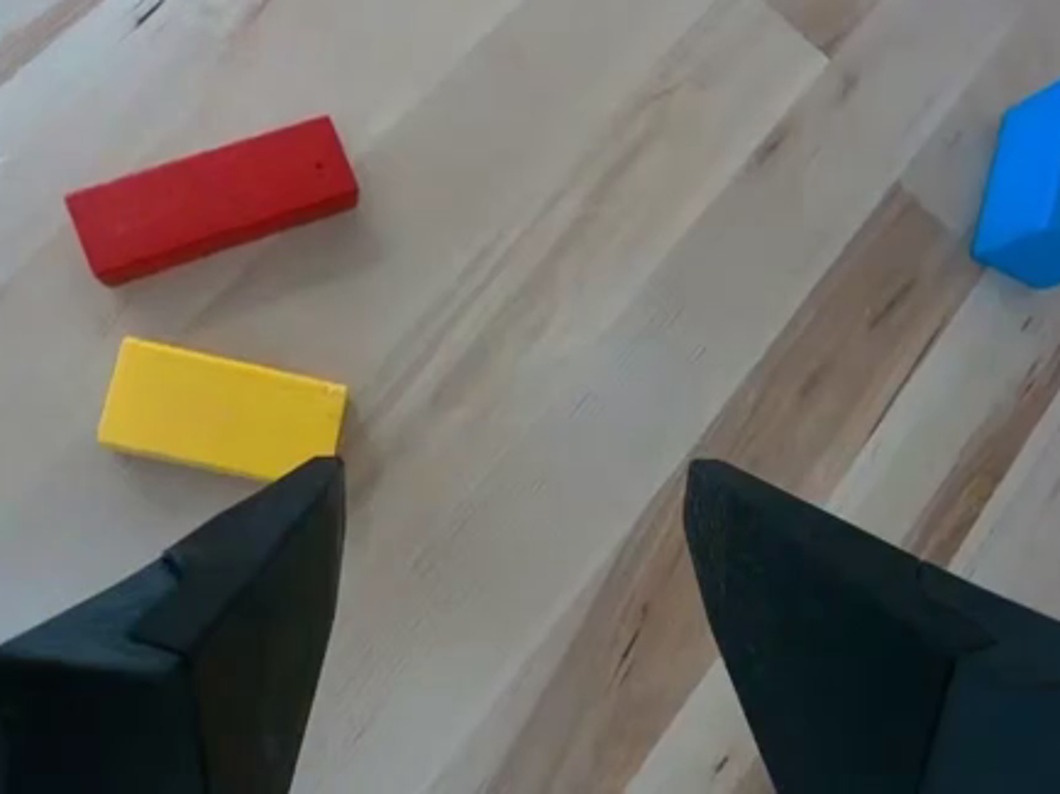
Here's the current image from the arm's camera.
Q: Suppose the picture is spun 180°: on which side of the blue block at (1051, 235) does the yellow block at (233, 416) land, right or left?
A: right
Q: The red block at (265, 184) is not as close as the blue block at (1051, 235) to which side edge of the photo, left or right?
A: right
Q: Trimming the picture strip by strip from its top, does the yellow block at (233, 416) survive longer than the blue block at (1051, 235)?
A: yes
